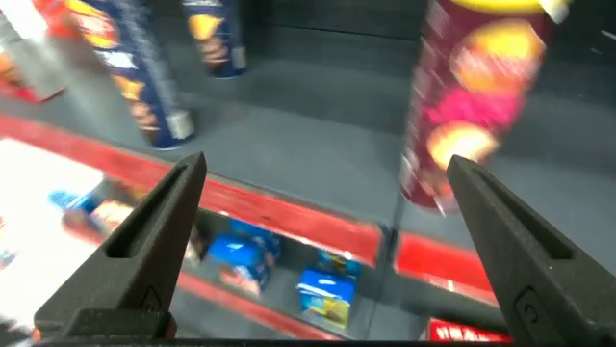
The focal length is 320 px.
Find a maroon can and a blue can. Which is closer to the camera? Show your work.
Maroon can: at (484, 37), depth: about 19.2 cm
Blue can: at (114, 20), depth: about 29.9 cm
Compare the depths: 19.2 < 29.9
Closer to the camera: maroon can
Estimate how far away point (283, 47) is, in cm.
59.2
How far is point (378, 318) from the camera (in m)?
0.64
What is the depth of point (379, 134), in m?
0.41
